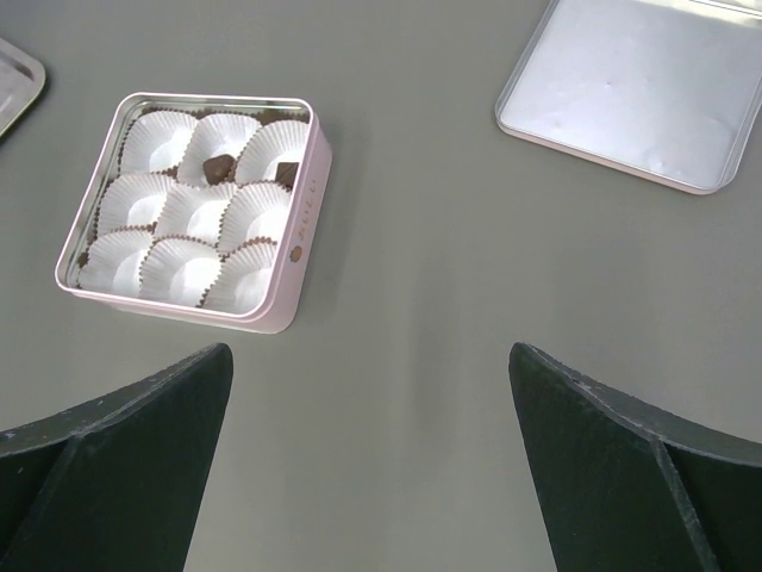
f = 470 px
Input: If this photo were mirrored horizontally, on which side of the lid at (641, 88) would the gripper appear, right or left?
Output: right
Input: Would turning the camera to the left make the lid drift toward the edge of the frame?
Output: yes
